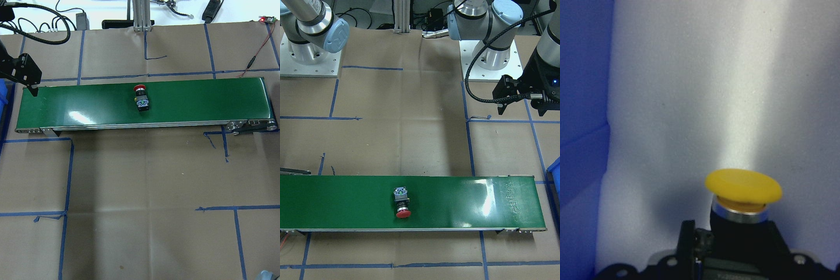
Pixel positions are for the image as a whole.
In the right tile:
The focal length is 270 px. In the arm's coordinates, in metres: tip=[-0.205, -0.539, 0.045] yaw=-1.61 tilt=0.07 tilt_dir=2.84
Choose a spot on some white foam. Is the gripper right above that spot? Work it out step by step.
White foam: at (694, 88)
Where the gripper would land: (728, 237)
Gap right in the picture ≈ -0.018 m
Gap up in the picture ≈ 0.087 m
Picture right, in the arm's axes = (cos(yaw), sin(yaw)) = (cos(-1.61), sin(-1.61)) = (-0.039, -0.999)
Picture up, in the arm's axes = (-sin(yaw), cos(yaw)) = (0.999, -0.039)
Move = gap right × picture right + gap up × picture up = -0.018 × (-0.039, -0.999) + 0.087 × (0.999, -0.039) = (0.088, 0.015) m
New position = tip + move = (-0.205, -0.539) + (0.088, 0.015) = (-0.117, -0.524) m
Length of the move = √(0.088² + 0.015²) = 0.089 m
Lined up (within 0.02 m)? 0.089 ≥ 0.02, so no
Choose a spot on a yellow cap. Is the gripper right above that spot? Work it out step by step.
Yellow cap: at (743, 186)
Where the gripper would land: (728, 237)
Gap right in the picture ≈ 0.009 m
Gap up in the picture ≈ 0.031 m
Picture right, in the arm's axes = (cos(yaw), sin(yaw)) = (cos(-1.61), sin(-1.61)) = (-0.039, -0.999)
Picture up, in the arm's axes = (-sin(yaw), cos(yaw)) = (0.999, -0.039)
Move = gap right × picture right + gap up × picture up = 0.009 × (-0.039, -0.999) + 0.031 × (0.999, -0.039) = (0.031, -0.010) m
New position = tip + move = (-0.205, -0.539) + (0.031, -0.010) = (-0.174, -0.549) m
Length of the move = √(0.031² + (-0.010)²) = 0.033 m
Lined up (within 0.02 m)? 0.033 ≥ 0.02, so no
